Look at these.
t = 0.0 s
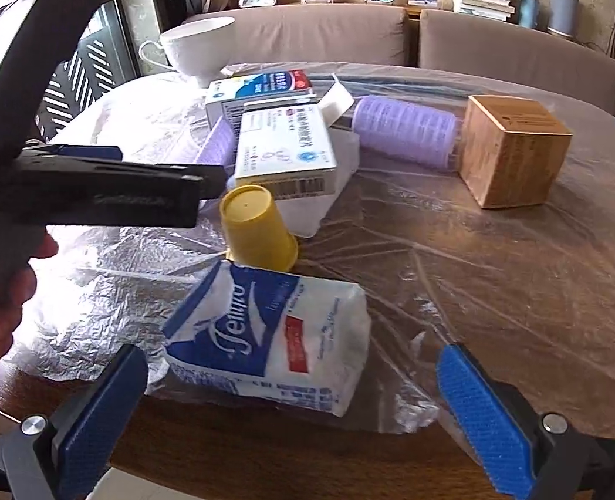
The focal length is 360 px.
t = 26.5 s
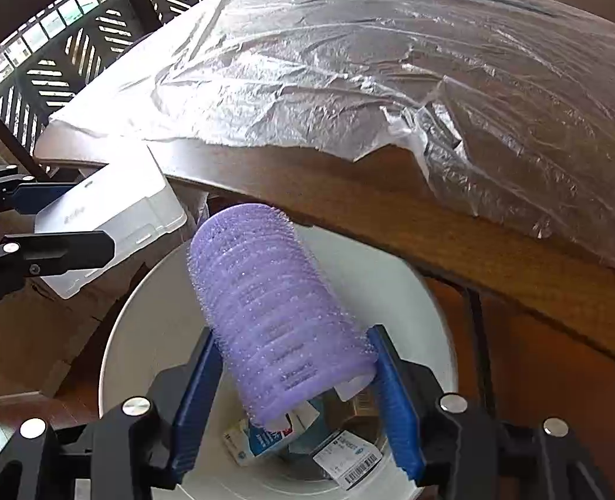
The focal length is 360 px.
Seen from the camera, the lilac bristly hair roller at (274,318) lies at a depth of 10 cm.
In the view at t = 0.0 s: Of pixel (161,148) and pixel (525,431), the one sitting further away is pixel (161,148).
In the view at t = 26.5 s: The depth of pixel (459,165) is 18 cm.
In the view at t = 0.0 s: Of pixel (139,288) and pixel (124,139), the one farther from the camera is pixel (124,139).
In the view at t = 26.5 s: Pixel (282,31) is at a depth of 30 cm.
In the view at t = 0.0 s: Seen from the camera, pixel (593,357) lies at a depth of 13 cm.
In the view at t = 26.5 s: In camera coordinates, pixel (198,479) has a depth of 27 cm.
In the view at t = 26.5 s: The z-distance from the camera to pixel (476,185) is 17 cm.
